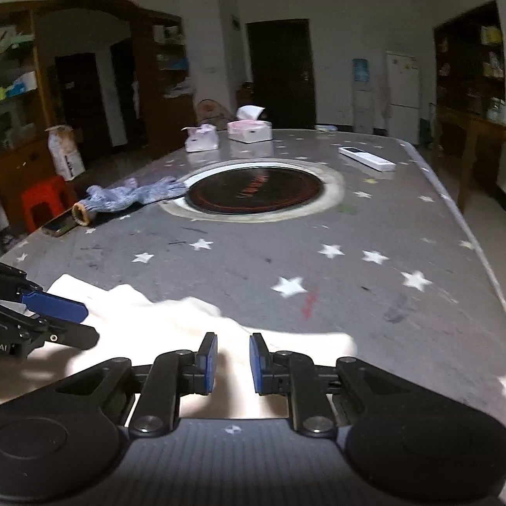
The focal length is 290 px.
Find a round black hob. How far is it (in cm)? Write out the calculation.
Position in the image: (251, 190)
Edges: (185, 197), (322, 183)
Span in the image = √((322 - 185)² + (197 - 183)²) = 138 px
Physical span ≈ 23.4 cm
Distance = focal length × physical span / span in the image = 290 × 23.4 / 138 = 49.2 cm
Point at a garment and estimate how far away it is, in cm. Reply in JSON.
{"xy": [101, 199], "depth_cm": 43.5}
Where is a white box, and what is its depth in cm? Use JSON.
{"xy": [244, 130], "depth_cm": 75.6}
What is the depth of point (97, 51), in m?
3.483
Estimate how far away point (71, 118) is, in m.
3.610
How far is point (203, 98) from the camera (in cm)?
379.4
